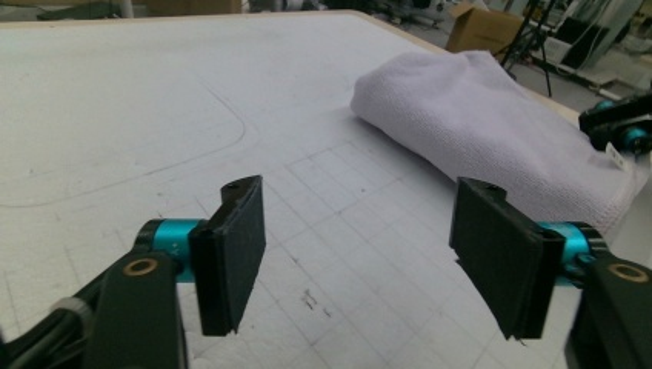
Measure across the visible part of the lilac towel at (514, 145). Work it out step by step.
Real size ≈ 17.2 cm
Opposite edges: (388, 63), (621, 214)
Apparent size = √((621 - 388)² + (214 - 63)²) = 278 px
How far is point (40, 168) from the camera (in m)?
0.17
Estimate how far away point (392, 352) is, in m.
0.13
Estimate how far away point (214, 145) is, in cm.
21.2
